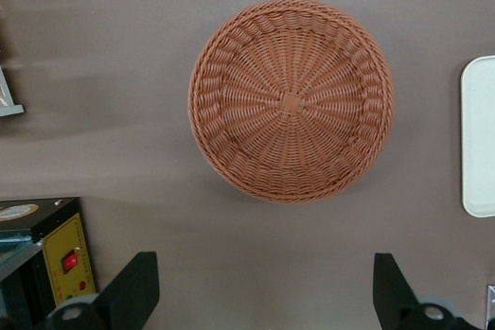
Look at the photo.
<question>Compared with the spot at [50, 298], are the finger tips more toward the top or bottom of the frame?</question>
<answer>top</answer>
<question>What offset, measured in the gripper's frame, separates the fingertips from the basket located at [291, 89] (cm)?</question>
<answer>right: 0.8; up: 6.4; forward: 41.3</answer>
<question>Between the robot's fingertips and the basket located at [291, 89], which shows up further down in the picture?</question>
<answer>the robot's fingertips</answer>
